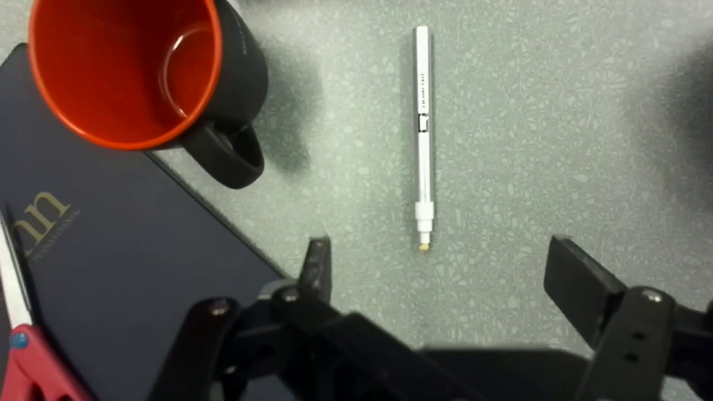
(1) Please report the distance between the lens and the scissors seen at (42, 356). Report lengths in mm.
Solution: Approx. 258 millimetres.
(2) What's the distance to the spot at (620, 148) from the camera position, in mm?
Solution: Approx. 230 millimetres.
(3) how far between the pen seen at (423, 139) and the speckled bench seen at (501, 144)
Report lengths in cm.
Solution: Approx. 4.6 centimetres.
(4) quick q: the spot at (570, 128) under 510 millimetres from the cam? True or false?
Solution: True.
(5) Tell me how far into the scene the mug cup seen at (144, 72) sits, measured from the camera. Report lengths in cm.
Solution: Approx. 23.9 centimetres.
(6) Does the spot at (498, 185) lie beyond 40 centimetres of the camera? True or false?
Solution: False.
